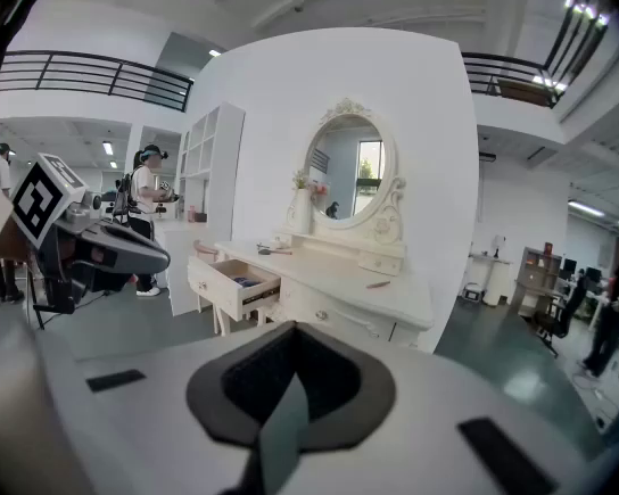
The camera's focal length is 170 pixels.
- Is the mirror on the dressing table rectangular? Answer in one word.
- No
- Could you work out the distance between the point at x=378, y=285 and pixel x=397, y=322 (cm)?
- Around 15.0 centimeters
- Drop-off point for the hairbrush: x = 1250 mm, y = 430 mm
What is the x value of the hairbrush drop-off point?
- The x value of the drop-off point is 1250 mm.
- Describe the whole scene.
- A cream dressing table with an ornate oval mirror and an open drawer stands against a white partition in a large indoor space. Part of a gripper fills the foreground, and a device with a black-and-white marker cube is at the left. A person wearing headgear stands in the background near white shelves, and there are office chairs and desks off to the right.
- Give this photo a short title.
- Vanity table in a robotics workspace
